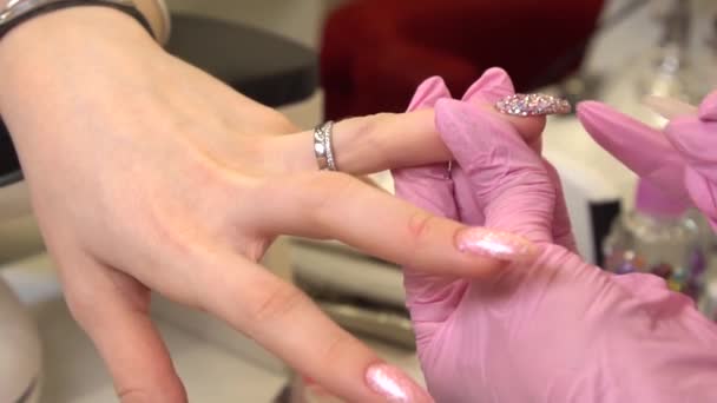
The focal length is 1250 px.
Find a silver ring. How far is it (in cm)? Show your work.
Position in the image: (324, 146)
Edges: (323, 124), (326, 170)
Apparent span = sqrt((326 - 323)^2 + (170 - 124)^2) = 46 px
Real span: about 1.6 cm
Distance from the camera = focal length * real span / apparent span = 1250 * 1.6 / 46 = 43.5 cm
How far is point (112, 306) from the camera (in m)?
0.442
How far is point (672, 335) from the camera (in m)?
0.384
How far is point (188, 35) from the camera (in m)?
0.615
